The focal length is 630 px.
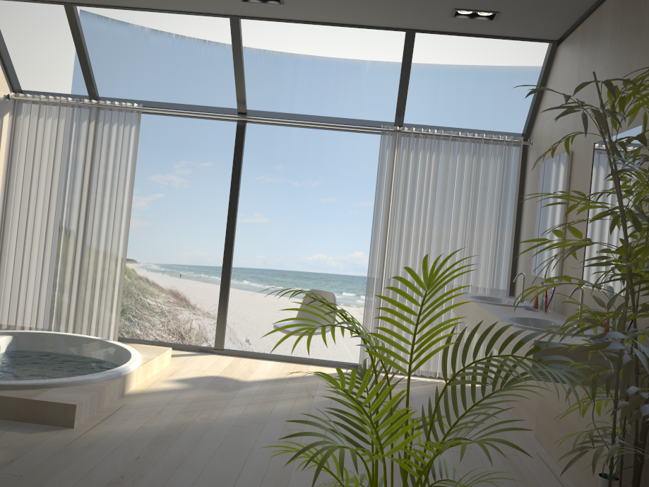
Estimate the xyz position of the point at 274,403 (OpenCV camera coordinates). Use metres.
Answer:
(-0.33, 1.05, 4.15)

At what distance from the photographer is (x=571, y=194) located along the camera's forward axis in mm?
4066

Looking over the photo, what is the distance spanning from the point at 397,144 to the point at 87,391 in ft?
10.2

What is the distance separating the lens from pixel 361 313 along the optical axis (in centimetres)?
1567

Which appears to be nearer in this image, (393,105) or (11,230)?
(11,230)

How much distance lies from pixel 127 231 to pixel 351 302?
10.7 meters

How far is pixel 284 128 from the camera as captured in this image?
15665 millimetres

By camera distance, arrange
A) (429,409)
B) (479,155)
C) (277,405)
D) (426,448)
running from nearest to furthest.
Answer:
1. (426,448)
2. (429,409)
3. (277,405)
4. (479,155)

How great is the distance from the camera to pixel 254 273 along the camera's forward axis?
51.5 ft

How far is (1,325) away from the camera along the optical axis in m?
5.49

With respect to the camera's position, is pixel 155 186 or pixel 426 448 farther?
pixel 155 186

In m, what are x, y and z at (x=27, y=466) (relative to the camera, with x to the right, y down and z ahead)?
(-1.31, 0.98, 2.81)

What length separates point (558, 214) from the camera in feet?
13.9

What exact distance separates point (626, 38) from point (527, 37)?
4.35 feet

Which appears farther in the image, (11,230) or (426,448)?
(11,230)

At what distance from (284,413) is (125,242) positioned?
7.79 ft

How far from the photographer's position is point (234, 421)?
371 centimetres

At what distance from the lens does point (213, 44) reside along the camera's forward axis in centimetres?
1527

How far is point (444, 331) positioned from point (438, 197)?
3.72ft

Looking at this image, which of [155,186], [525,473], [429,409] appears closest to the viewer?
[429,409]

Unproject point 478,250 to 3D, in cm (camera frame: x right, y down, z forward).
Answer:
(129, 6, 525)

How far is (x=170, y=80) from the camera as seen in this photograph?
15.0 m

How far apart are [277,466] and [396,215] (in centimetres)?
269
